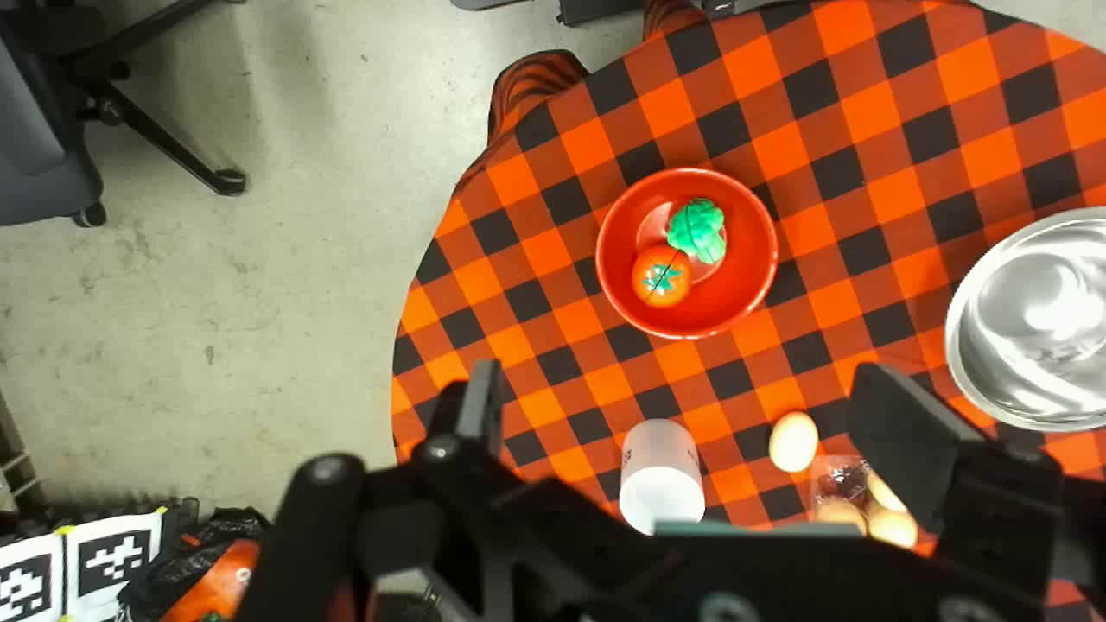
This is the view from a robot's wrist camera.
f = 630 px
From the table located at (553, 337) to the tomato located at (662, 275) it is 14.9 centimetres.
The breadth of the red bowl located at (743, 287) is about 16.8 centimetres.
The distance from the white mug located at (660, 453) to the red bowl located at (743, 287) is 18.8 centimetres.
